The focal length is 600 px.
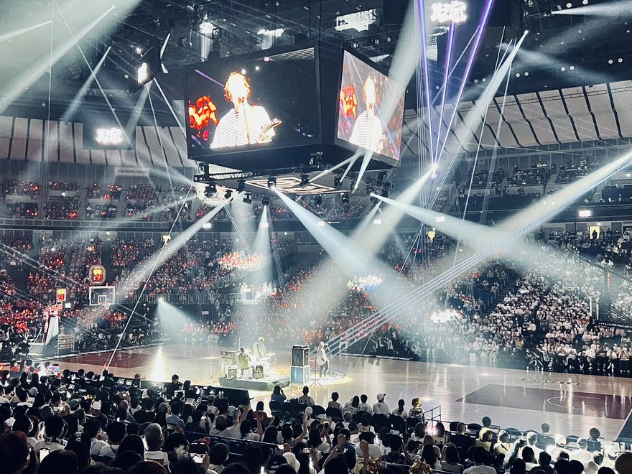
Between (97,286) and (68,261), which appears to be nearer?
(97,286)

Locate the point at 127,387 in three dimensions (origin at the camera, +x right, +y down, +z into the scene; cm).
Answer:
(-424, 339, 1337)

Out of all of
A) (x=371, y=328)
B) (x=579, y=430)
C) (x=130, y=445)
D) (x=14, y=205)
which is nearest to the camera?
(x=130, y=445)

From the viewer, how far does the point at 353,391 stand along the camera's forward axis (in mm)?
18323

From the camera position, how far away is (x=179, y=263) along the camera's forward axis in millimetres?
36622

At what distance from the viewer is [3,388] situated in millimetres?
11377

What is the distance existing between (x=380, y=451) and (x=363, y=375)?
43.8 feet

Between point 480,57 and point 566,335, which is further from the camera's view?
point 566,335

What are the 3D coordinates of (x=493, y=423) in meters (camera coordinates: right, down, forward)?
(4.13, 4.36, 14.27)

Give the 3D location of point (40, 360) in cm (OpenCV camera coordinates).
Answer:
(-1097, 491, 2355)

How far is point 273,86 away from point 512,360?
17.0 m

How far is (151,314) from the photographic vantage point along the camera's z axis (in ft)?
104

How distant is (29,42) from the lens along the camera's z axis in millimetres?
20960

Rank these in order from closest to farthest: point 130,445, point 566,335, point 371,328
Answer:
point 130,445, point 566,335, point 371,328

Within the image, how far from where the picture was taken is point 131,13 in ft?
52.9

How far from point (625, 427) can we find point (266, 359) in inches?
419

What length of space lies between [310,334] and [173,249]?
42.7 feet

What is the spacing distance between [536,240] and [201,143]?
77.3 ft

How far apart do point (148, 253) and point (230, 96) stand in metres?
27.0

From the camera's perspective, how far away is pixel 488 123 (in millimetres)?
32584

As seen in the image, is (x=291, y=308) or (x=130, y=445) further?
(x=291, y=308)

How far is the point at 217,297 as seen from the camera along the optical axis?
112 feet

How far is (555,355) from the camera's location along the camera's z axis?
22966mm
